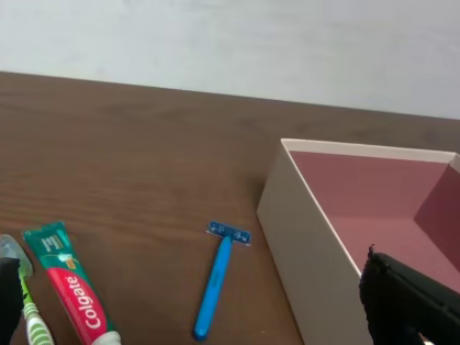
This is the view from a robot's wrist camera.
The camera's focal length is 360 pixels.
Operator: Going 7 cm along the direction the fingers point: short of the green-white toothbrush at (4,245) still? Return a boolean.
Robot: True
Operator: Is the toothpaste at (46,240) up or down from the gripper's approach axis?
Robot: down
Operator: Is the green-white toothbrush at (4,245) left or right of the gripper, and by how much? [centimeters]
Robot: 13.3 left
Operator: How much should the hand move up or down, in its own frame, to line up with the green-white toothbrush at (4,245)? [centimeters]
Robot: 10.8 down
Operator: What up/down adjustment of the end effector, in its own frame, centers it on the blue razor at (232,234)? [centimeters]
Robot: 14.7 down
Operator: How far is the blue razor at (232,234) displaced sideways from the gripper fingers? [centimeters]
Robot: 4.4 right
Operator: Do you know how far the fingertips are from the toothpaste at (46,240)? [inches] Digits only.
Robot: 8.9
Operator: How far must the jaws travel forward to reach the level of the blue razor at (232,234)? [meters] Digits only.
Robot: 0.194
